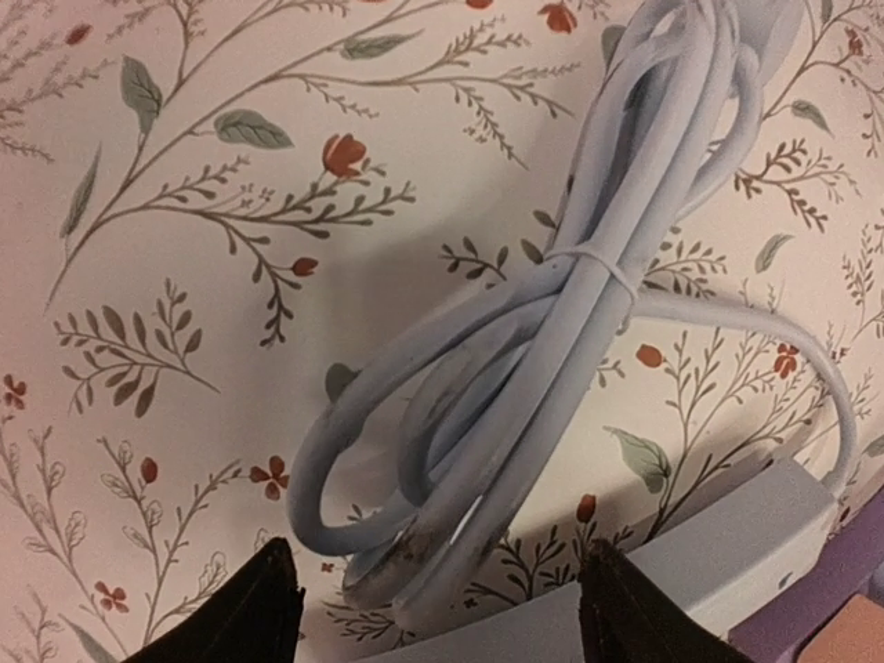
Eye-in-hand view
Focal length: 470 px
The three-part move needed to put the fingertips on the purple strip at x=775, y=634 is 13.4cm right, 7.8cm down and 0.1cm forward.
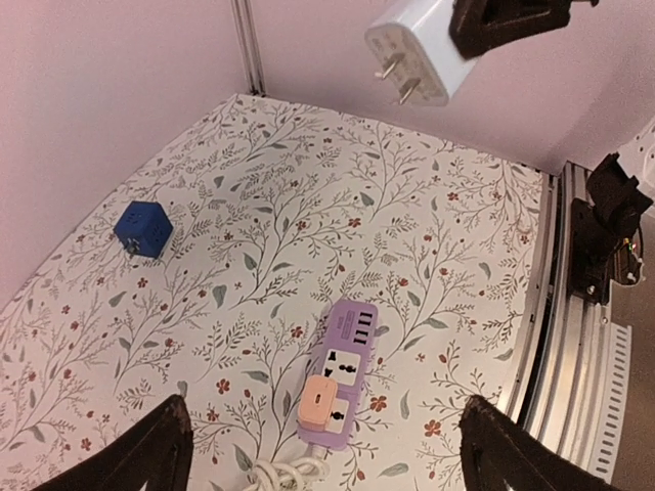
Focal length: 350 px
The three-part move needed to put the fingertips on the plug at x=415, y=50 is 3.2cm right, 10.2cm up and 6.7cm forward.
